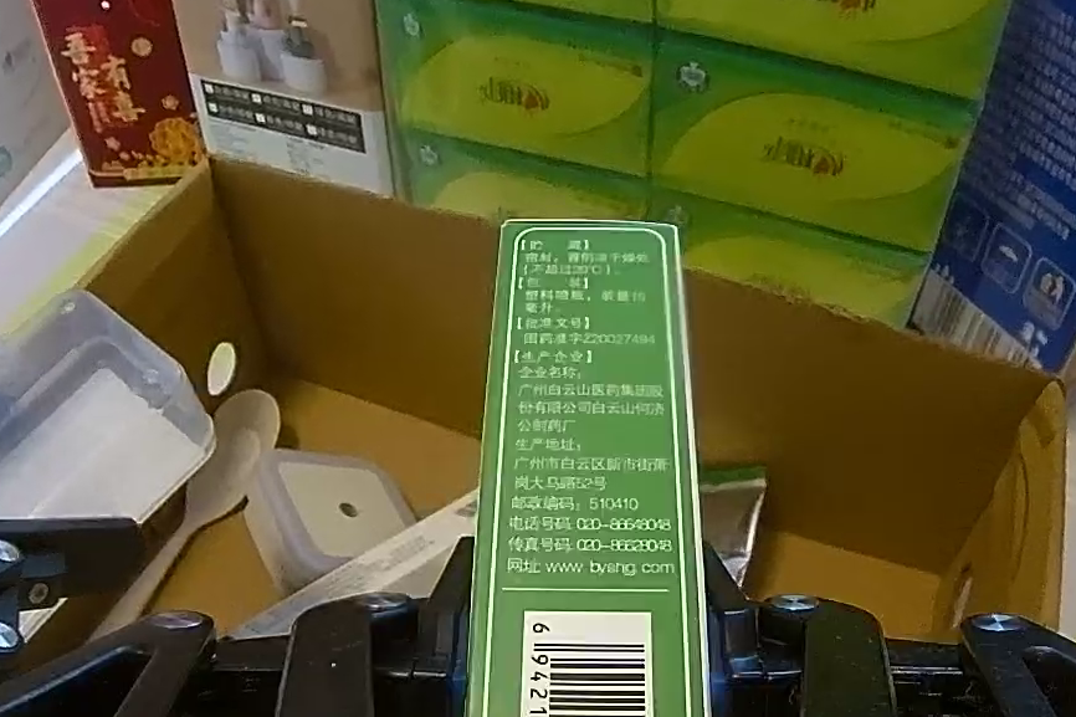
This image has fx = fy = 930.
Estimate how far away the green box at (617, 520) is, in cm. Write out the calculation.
Physical size ≈ 2.7 cm
Edges: (478, 520), (700, 520)
Size in the image = 700 - 478 = 222 px
Distance = focal length * physical size / size in the image = 930 * 2.7 / 222 = 11.3 cm
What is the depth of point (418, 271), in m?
0.355
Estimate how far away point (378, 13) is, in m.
0.404
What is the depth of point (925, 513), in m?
0.343
